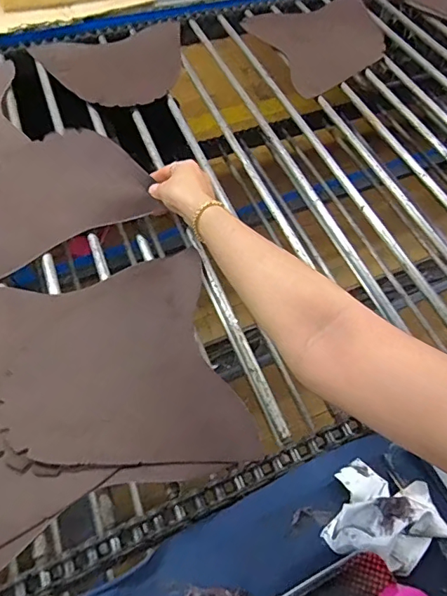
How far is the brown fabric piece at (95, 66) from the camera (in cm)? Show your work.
Endpoints: (29, 53), (180, 26)
Actual size ≈ 25.9 cm
Size in pixels = √((180 - 29)² + (53 - 26)²) = 153 px
Focal length ≈ 460 px
Depth = focal length × actual size / size in pixels = 460 × 25.9 / 153 = 77.9 cm
